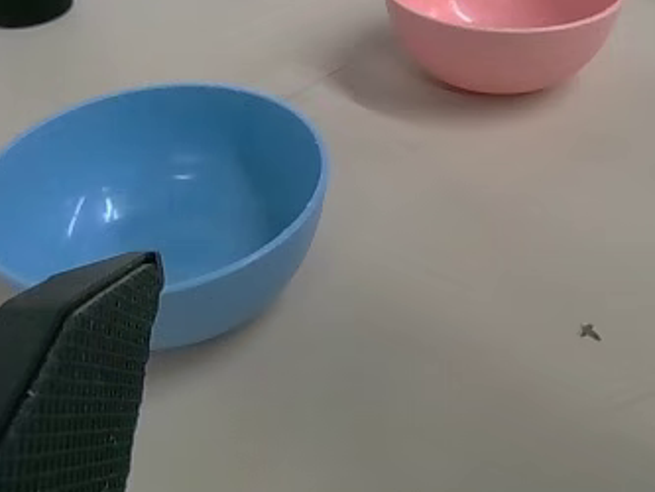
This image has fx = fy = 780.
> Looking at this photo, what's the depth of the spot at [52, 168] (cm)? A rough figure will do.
Roughly 33 centimetres.
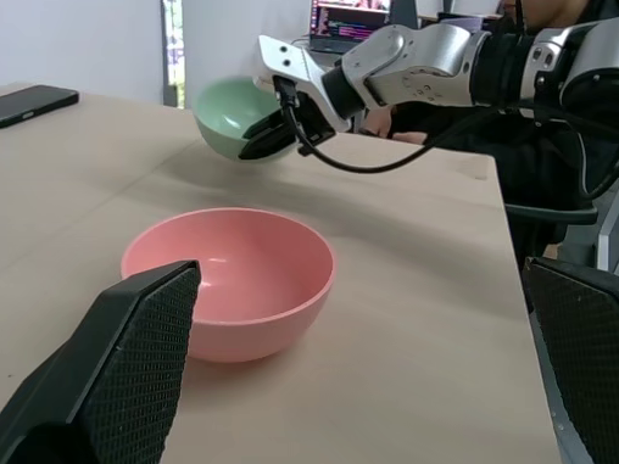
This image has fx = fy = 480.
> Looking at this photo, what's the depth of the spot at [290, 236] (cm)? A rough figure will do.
Roughly 36 centimetres.
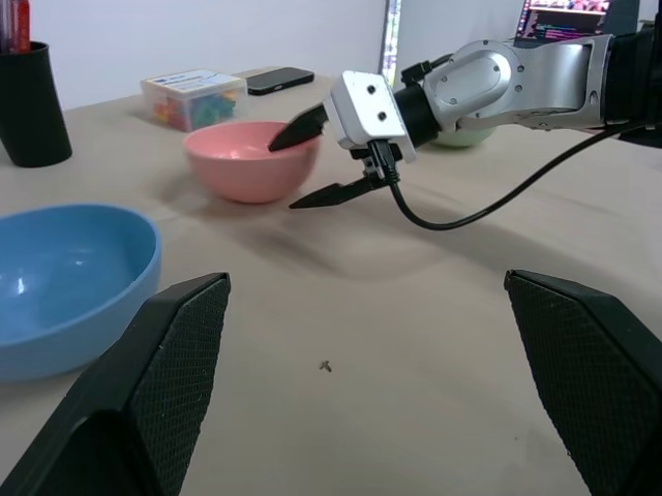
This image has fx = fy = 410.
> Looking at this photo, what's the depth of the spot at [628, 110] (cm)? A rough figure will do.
Roughly 26 centimetres.
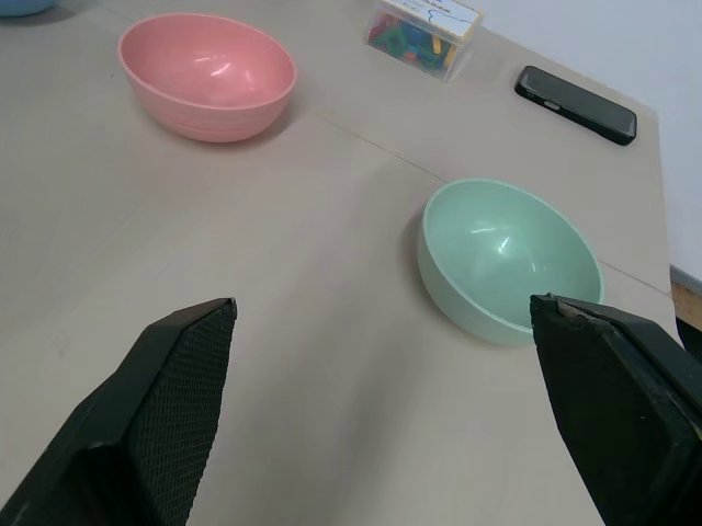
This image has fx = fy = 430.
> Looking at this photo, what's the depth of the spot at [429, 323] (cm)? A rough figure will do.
Roughly 30 centimetres.
